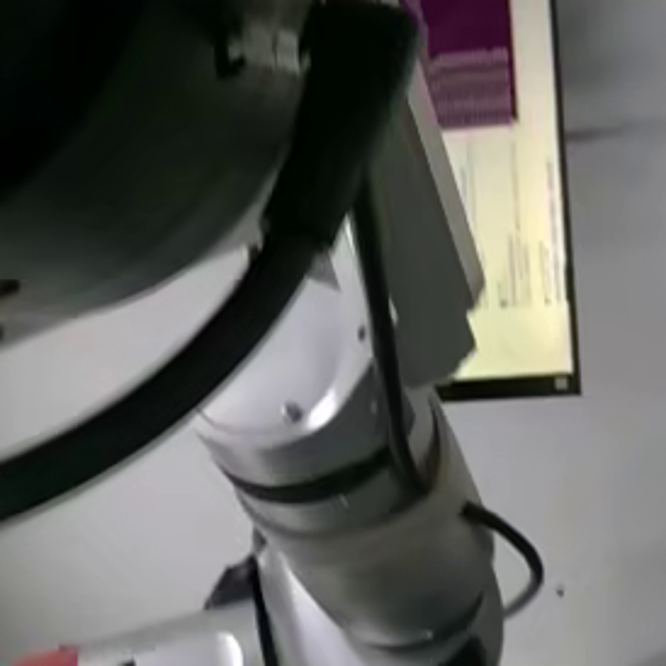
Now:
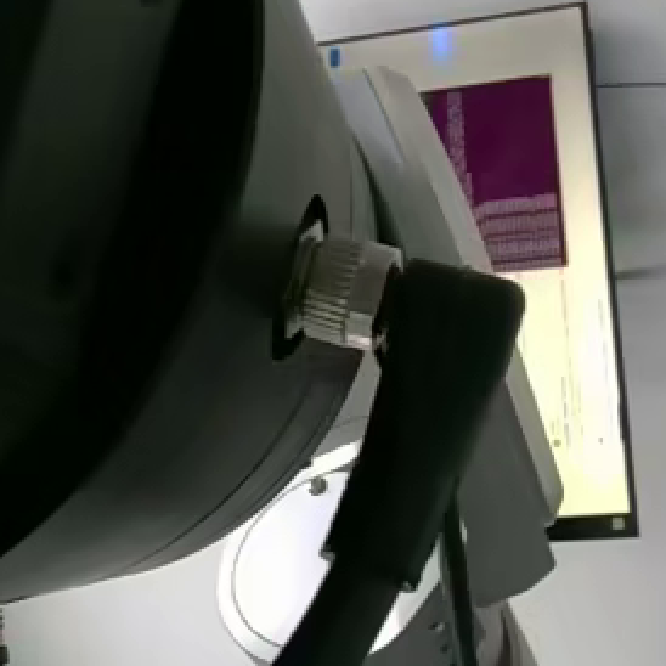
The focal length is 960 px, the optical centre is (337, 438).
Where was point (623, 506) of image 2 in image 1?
[567, 366]
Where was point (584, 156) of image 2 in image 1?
[537, 8]
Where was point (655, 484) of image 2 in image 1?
[597, 343]
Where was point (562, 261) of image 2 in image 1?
[513, 118]
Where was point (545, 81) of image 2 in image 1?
out of view
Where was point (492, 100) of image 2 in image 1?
out of view
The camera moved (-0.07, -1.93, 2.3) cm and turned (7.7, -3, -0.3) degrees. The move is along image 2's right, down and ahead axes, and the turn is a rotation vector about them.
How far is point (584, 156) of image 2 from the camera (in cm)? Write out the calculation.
Same point in image 1: (537, 8)
Lens distortion: small
Without the rotation = (537, 8) rotated by (-7.7, 3, 0.3) degrees = (581, 152)
Disparity in y = 152 − 156 = -4 px, too small to triangulate
Depth ≈ 190.5 cm
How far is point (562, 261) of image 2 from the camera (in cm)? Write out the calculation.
Same point in image 1: (513, 118)
Lens distortion: small
Without the rotation = (513, 118) rotated by (-7.7, 3, 0.3) degrees = (560, 254)
Disparity in y = 254 − 261 = -7 px, too small to triangulate
Depth ≈ 189.3 cm
